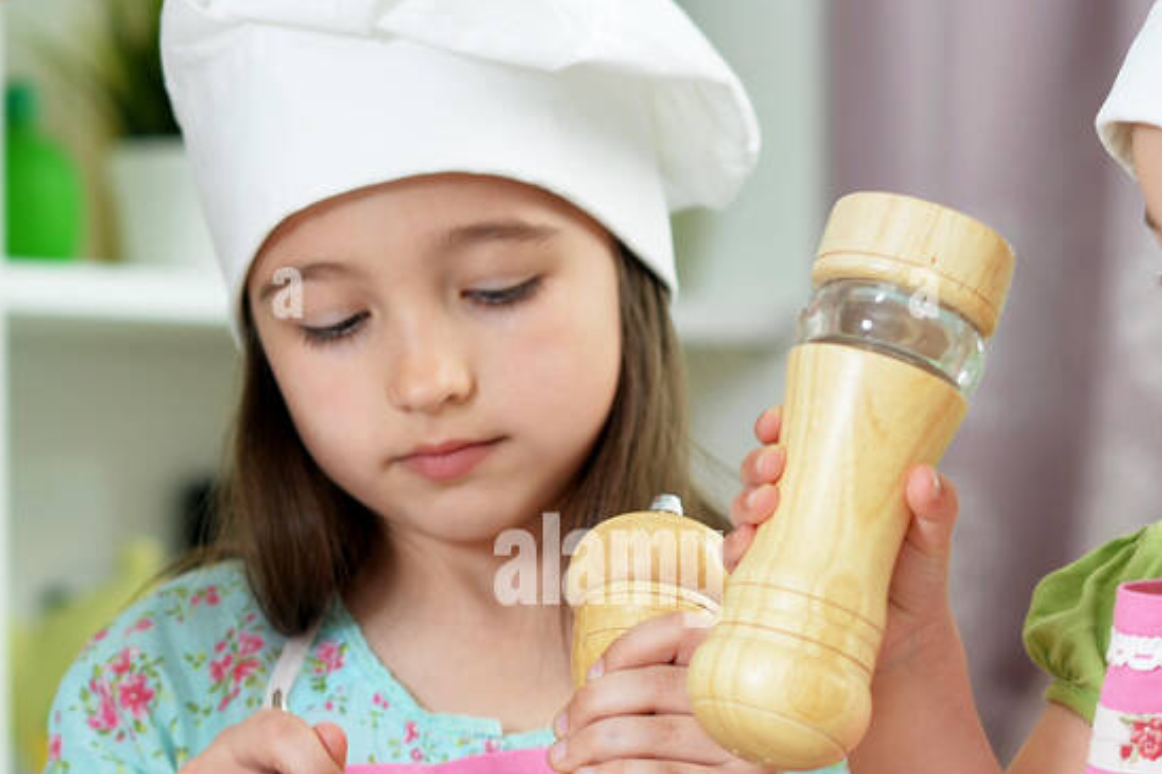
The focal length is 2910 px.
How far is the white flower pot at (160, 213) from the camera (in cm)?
258.2
